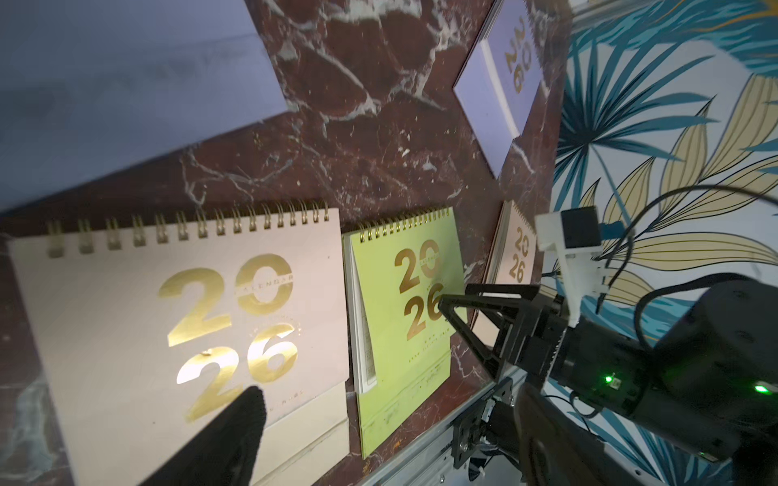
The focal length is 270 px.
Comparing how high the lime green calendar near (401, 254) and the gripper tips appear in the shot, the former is higher.
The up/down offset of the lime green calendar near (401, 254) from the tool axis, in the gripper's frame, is 3.5 cm down.
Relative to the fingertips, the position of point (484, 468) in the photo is lower.
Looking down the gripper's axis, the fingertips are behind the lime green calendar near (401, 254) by 15.7 cm.
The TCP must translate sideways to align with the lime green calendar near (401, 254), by 1.2 cm right.
